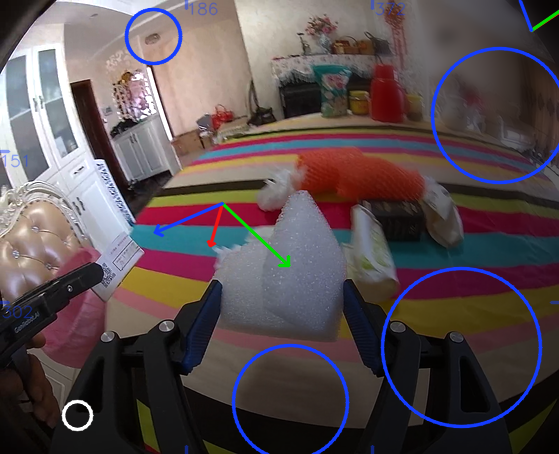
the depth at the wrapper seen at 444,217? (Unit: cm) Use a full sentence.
The estimated depth of the wrapper seen at 444,217 from the camera is 19.9 centimeters.

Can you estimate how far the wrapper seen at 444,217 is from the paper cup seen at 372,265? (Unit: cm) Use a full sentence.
From the paper cup seen at 372,265 to the wrapper seen at 444,217 it is 12.4 centimeters.

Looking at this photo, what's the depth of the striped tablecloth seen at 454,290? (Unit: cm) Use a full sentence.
The depth at the striped tablecloth seen at 454,290 is 17.0 centimeters.

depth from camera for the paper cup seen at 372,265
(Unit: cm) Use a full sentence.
Looking through the camera, the paper cup seen at 372,265 is about 17.3 centimeters away.

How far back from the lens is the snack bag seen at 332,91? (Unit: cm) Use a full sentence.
The z-distance from the camera to the snack bag seen at 332,91 is 70.6 centimeters.

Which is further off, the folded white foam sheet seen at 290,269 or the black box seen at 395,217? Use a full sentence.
Of the folded white foam sheet seen at 290,269 and the black box seen at 395,217, the more remote from the camera is the black box.

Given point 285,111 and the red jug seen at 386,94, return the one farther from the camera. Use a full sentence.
Comparing point 285,111 with the red jug seen at 386,94, the object at greater depth is point 285,111.

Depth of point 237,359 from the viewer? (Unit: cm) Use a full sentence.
The distance between the lens and point 237,359 is 17.0 centimeters.

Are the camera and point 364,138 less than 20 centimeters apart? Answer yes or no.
no

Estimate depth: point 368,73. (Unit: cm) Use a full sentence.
Seen from the camera, point 368,73 lies at a depth of 187.9 centimeters.

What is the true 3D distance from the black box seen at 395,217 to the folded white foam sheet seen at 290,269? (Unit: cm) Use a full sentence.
The distance of the black box seen at 395,217 from the folded white foam sheet seen at 290,269 is about 17.6 centimeters.

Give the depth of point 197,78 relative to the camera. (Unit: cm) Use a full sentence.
The camera is separated from point 197,78 by 302.7 centimeters.

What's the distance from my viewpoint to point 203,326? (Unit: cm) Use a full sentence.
Relative to the camera, point 203,326 sits at a depth of 8.2 centimeters.

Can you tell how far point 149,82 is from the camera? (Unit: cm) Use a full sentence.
Point 149,82 appears at a camera distance of 218.8 centimeters.

